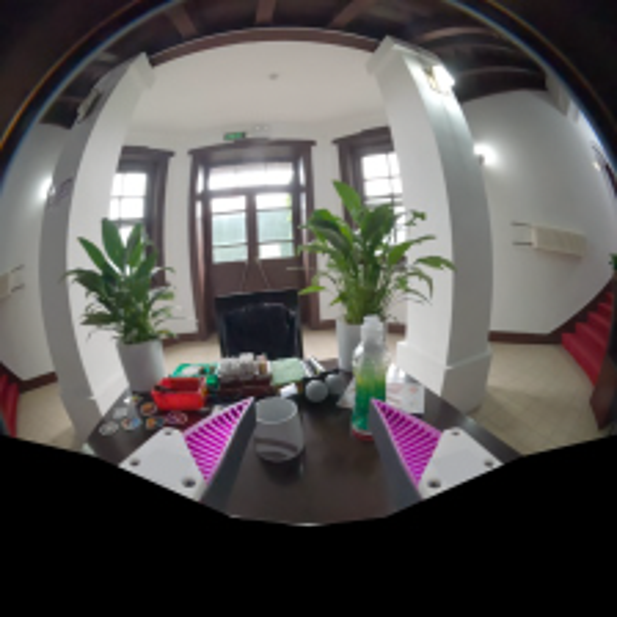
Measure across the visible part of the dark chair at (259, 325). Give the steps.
True size ≈ 37.9 cm
Edge pixels: (219, 329), (299, 322)
Apparent size = sqrt((299 - 219)^2 + (329 - 322)^2) = 80 px
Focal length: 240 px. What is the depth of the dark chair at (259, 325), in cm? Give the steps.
Distance = focal length * true size / apparent size = 240 * 37.9 / 80 = 113.7 cm
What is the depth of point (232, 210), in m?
3.431
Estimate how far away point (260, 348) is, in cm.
106.6
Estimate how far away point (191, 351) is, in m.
2.945
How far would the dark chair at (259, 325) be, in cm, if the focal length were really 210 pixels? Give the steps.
Distance = focal length * true size / apparent size = 210 * 37.9 / 80 = 99.5 cm
